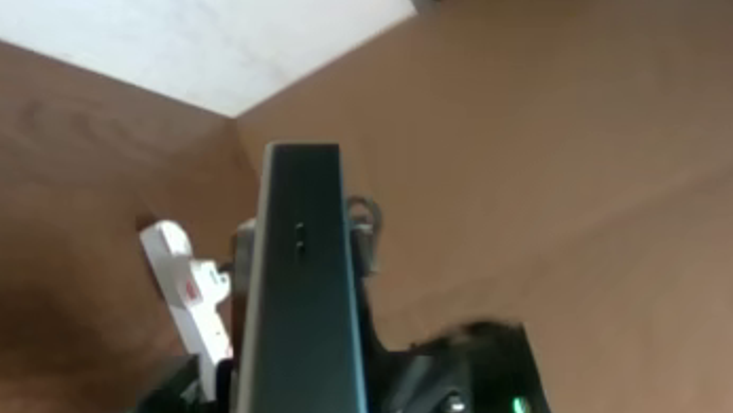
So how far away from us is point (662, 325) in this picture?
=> 1018 millimetres
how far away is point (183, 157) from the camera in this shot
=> 957 millimetres
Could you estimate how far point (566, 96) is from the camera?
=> 1068 millimetres
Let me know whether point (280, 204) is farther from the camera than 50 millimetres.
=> yes
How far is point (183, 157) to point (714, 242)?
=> 759 millimetres
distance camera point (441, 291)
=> 1099 millimetres
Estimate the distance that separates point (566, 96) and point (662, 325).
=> 362 millimetres
